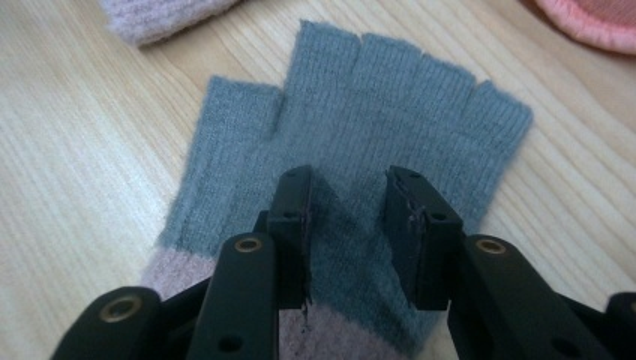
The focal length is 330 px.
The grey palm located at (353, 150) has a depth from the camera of 10.0 cm.
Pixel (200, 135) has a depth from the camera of 12.3 cm.
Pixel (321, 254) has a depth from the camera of 9.4 cm.
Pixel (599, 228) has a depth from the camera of 11.6 cm.
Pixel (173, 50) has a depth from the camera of 13.7 cm.
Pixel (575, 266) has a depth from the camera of 11.2 cm.
